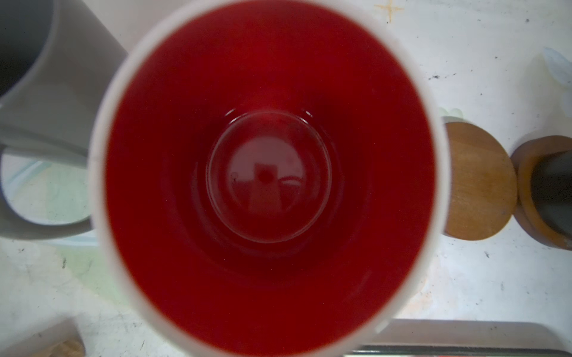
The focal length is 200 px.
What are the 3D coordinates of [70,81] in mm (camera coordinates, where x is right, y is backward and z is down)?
(-84, -81, -34)

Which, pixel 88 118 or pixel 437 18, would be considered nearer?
pixel 88 118

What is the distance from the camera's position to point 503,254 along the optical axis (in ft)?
0.655

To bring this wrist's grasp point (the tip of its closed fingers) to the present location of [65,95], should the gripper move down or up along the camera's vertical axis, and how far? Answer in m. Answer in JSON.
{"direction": "up", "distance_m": 0.080}

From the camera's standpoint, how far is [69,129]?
0.092 meters

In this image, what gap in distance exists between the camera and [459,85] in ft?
0.729

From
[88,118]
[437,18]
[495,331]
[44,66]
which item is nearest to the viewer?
[44,66]

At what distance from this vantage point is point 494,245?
0.200m

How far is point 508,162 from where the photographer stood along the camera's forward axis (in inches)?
7.94

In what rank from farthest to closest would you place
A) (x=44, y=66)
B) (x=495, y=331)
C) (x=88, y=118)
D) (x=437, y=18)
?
(x=437, y=18) → (x=495, y=331) → (x=88, y=118) → (x=44, y=66)

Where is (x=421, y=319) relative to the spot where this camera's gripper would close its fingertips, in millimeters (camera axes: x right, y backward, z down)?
(133, -91, 76)

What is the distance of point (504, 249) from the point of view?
0.658 ft

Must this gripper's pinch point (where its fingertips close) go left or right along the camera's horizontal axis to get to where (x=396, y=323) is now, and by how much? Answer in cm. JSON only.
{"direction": "right", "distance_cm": 10.8}

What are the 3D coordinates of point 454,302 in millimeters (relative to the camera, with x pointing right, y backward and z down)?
(166, -190, 115)

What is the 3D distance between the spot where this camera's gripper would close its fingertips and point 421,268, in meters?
0.065

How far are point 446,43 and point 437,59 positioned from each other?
23 millimetres

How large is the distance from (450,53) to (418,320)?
26.5 cm

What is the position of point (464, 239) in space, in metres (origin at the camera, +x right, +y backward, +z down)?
(0.174, -0.188, 0.059)

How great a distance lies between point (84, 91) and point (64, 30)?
21 mm

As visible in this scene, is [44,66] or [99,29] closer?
[44,66]

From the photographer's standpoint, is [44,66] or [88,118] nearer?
[44,66]

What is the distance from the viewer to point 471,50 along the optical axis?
230 mm

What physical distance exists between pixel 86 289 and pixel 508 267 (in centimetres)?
38.9

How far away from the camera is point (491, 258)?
0.198m

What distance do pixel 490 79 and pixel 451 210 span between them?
156 mm

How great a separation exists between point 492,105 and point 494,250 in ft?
0.477

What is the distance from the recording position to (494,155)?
7.93 inches
